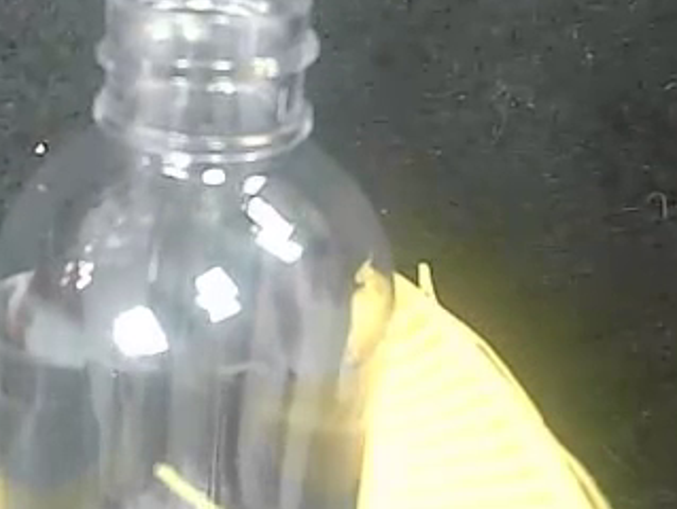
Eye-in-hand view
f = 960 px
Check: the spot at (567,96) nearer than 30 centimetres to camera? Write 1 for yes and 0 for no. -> 1
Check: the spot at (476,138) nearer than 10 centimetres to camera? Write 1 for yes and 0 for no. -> 0
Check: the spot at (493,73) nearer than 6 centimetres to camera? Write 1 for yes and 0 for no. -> 0
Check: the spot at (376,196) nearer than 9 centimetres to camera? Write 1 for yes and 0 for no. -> 0
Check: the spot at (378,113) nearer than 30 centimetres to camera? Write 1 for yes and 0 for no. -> 1
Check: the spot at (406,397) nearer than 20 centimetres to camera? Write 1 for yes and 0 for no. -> 1
